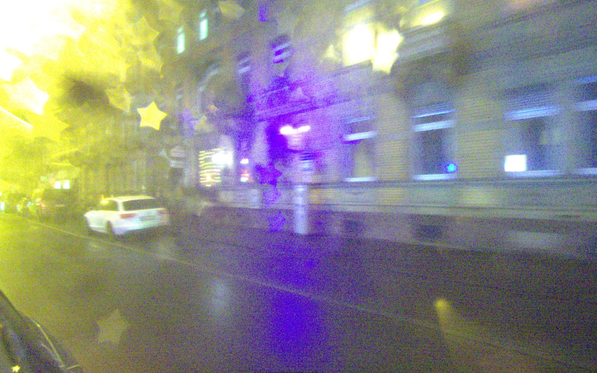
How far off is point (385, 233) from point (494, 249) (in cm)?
263

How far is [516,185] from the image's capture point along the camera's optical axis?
23.0ft

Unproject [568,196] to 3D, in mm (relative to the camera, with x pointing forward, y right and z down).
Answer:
(6452, 5703, 231)

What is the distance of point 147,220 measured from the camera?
10.6m

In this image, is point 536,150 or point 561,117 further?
point 536,150

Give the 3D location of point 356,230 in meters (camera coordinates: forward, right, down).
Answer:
(9.58, 1.94, 1.36)

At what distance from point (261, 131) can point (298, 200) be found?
3.39m

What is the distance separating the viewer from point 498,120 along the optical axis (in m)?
7.28

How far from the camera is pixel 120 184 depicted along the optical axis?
22.7 meters

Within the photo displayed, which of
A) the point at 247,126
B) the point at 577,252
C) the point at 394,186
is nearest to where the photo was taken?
the point at 577,252

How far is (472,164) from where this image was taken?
762cm

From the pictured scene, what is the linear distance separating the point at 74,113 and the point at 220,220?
2619 cm

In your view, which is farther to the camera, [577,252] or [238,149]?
[238,149]

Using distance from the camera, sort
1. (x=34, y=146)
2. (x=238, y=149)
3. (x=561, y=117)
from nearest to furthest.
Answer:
(x=561, y=117)
(x=238, y=149)
(x=34, y=146)

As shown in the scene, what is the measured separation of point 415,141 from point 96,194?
1061 inches

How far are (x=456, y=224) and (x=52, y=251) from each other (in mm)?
10909

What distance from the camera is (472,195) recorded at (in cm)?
761

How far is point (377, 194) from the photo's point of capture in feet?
30.4

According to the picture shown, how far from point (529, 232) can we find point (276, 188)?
7.77 meters

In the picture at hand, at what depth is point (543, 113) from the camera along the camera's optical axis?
693 cm

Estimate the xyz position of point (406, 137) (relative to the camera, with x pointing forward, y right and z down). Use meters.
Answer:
(8.64, 3.14, -1.30)

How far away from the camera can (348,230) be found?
32.3 ft

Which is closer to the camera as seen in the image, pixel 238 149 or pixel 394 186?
pixel 394 186
